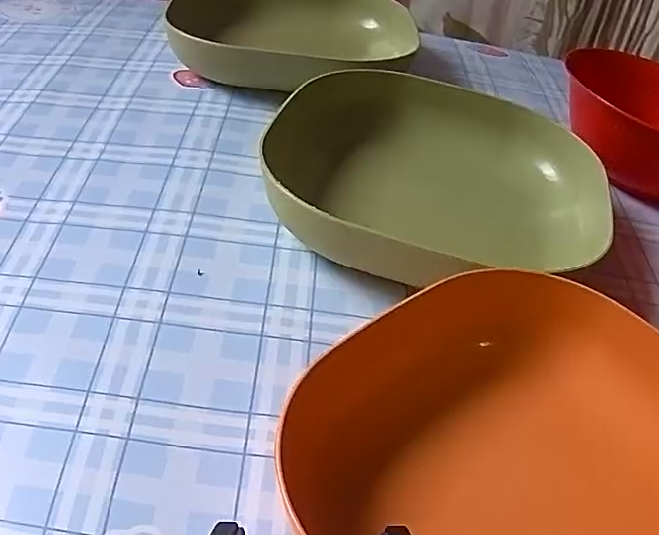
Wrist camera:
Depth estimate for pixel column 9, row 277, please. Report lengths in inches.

About 9.7 inches

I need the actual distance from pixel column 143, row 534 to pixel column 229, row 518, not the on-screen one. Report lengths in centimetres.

About 2.3 centimetres

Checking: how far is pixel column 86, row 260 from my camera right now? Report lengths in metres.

About 0.259 metres

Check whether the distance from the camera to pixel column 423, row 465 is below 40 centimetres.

Yes

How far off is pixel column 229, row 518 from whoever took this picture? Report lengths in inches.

About 7.3 inches

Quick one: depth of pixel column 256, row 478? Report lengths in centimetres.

About 19.5 centimetres

